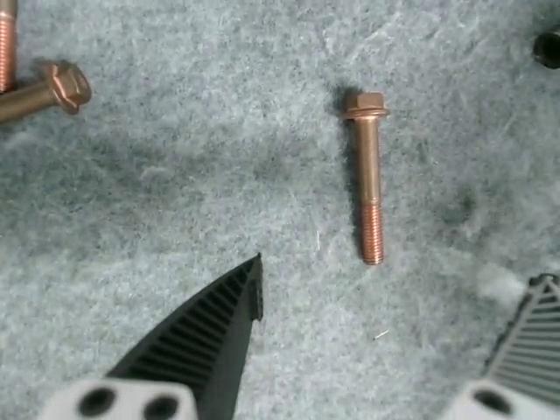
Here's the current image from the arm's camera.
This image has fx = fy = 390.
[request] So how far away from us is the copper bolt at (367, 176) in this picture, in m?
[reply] 0.174 metres.
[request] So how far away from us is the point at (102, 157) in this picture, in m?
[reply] 0.164 metres.
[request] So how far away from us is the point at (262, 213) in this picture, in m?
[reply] 0.175 metres.
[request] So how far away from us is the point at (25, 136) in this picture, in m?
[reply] 0.159 metres.
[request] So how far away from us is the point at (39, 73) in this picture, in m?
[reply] 0.159 metres.
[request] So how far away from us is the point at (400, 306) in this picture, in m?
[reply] 0.186 metres.
